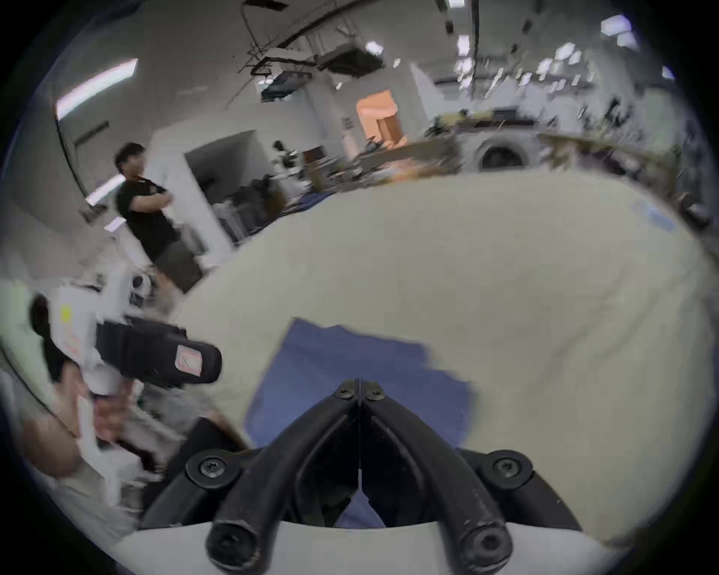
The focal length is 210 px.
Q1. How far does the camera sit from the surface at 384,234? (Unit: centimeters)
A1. Estimated at 49.6 centimeters.

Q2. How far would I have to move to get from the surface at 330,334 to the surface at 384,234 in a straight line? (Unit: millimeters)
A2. Roughly 298 millimeters.

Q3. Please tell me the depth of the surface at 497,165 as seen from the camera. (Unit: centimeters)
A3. I'd say 108.6 centimeters.

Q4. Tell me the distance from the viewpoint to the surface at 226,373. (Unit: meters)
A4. The camera is 0.303 meters from the surface at 226,373.

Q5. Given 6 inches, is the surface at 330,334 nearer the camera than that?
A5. No

